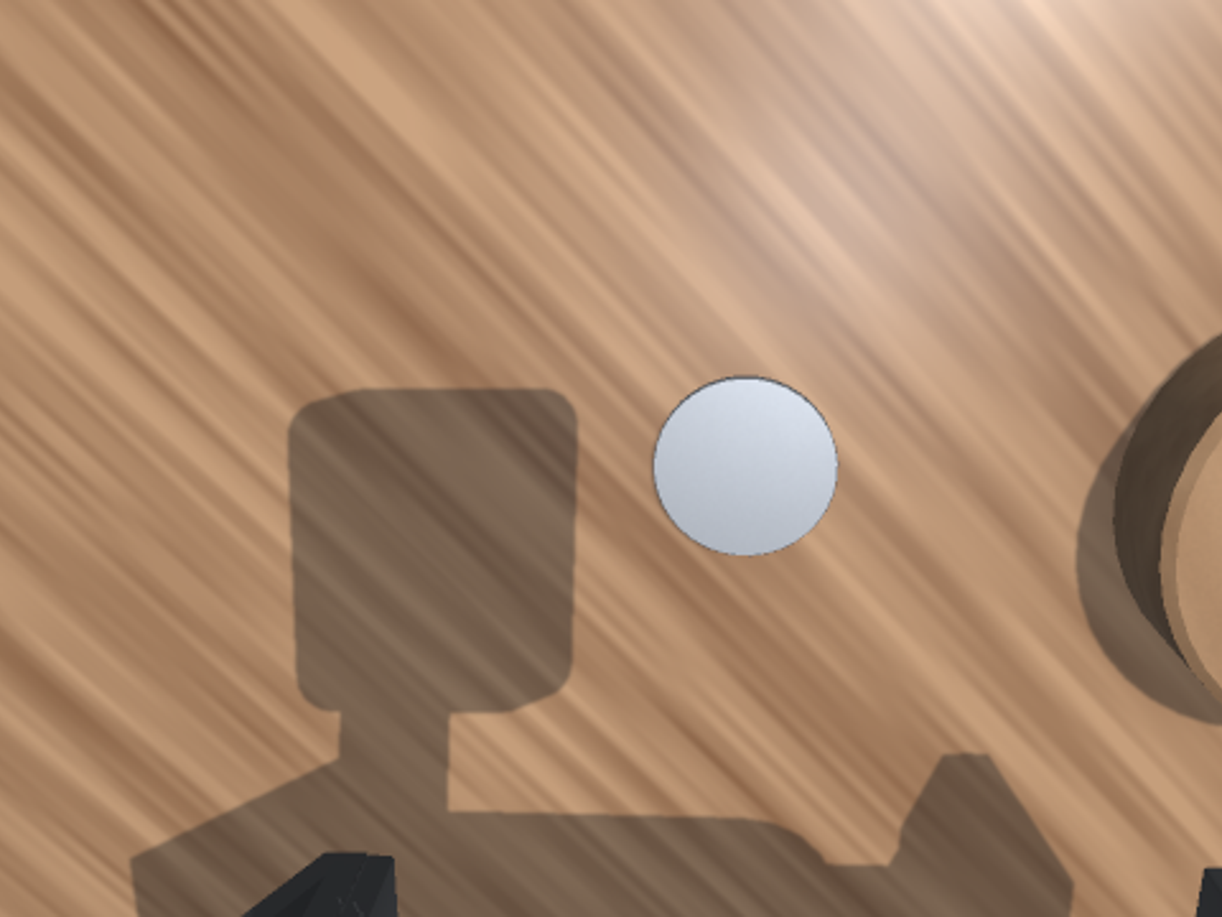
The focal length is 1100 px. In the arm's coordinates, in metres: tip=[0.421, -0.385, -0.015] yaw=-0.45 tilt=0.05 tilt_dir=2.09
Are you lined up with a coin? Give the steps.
Coin: pixel (744, 464)
Going straight down, the gripper lands at: (780, 647)
Error right in the picture ≈ -0.005 m
Error up in the picture ≈ 0.027 m
Picture right, in the arm's axes = (cos(yaw), sin(yaw)) = (cos(-0.45), sin(-0.45)) = (0.900, -0.435)
Picture up, in the arm's axes = (-sin(yaw), cos(yaw)) = (0.435, 0.900)
Move = error right × picture right + error up × picture up = -0.005 × (0.900, -0.435) + 0.027 × (0.435, 0.900) = (0.007, 0.026) m
Goal = tip + move = (0.421, -0.385) + (0.007, 0.026) = (0.428, -0.359) m
Length of the move = √(0.007² + 0.026²) = 0.027 m
Lined up (within 0.02 m)? 0.027 ≥ 0.02, so no
